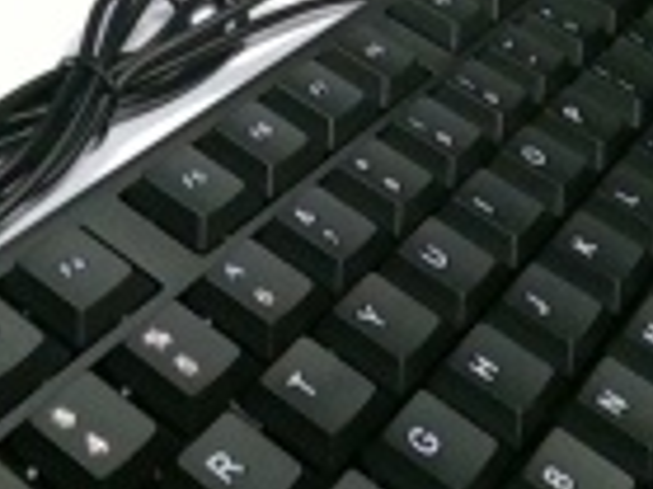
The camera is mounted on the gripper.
Is the surface at (448, 54) more than 20 inches from where the picture was taken? Reply YES or NO. -> NO.
quick check: the surface at (439, 119) or the surface at (326, 350) closer to cam? -> surface at (326, 350)
Of the surface at (63, 378) and the surface at (176, 91), is the latter farther from the camera? Reply YES or NO. -> YES.
Is the gap between the camera and the surface at (204, 378) smaller than 4.5 inches? Reply YES or NO. -> NO.
What's the z-distance of the surface at (190, 472) from the camera? I need it in inches. Leave out the unit. -> 5.4
